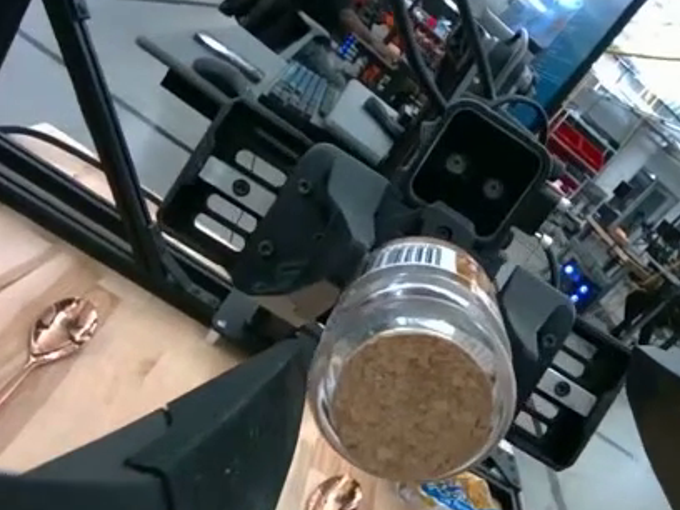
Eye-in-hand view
> the jar less than 3 centimeters from the end effector fingertips
Answer in JSON.
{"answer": true}
